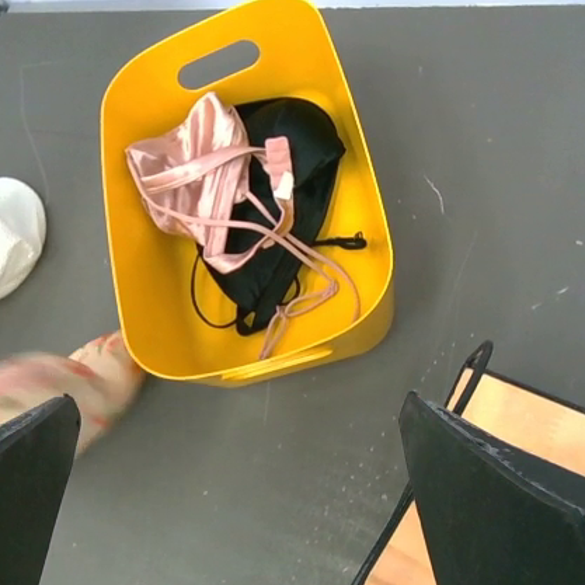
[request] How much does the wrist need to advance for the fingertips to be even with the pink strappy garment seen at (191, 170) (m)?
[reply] about 0.327 metres
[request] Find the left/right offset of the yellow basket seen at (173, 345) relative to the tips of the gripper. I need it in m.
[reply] 0.063 metres to the left
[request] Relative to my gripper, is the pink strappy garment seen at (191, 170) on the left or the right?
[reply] left
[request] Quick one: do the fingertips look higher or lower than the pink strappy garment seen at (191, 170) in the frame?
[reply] lower
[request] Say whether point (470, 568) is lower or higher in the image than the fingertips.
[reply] lower
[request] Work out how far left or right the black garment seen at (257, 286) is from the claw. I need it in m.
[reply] 0.009 metres to the right
